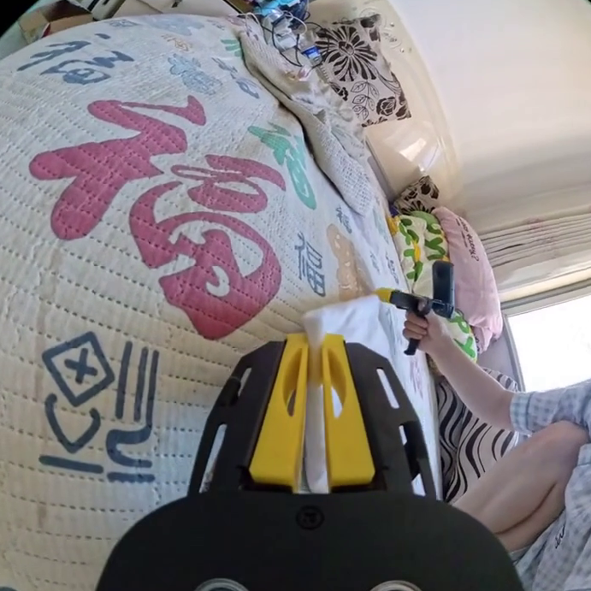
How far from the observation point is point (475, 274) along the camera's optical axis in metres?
1.106

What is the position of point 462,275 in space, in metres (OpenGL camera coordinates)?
(0.923, 0.136, -1.138)

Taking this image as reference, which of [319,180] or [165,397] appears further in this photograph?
[319,180]

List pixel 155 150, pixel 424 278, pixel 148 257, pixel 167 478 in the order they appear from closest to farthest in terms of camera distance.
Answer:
pixel 167 478, pixel 148 257, pixel 155 150, pixel 424 278

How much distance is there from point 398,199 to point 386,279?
126.7 cm

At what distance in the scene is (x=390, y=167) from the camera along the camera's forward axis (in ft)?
4.961

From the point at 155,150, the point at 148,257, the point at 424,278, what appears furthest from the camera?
the point at 424,278

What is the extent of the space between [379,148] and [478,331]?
4.333ft

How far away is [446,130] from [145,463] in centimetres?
206.6

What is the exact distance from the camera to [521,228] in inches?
52.44

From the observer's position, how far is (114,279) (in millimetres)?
106

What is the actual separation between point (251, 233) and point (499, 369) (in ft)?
5.569

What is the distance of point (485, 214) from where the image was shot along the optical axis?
1.633 metres

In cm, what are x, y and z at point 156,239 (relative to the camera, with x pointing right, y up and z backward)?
(-8.6, 3.6, -13.4)

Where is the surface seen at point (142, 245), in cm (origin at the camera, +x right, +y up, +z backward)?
(-9.0, 3.2, -12.6)

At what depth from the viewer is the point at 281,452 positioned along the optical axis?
0.199 feet

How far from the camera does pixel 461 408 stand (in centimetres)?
97.3

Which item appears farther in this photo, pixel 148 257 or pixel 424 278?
pixel 424 278

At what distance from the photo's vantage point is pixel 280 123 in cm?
36.3

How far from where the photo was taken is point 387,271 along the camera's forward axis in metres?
0.683

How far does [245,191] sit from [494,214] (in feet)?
7.513

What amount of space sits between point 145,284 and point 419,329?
465 millimetres

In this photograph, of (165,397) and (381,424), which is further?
(165,397)
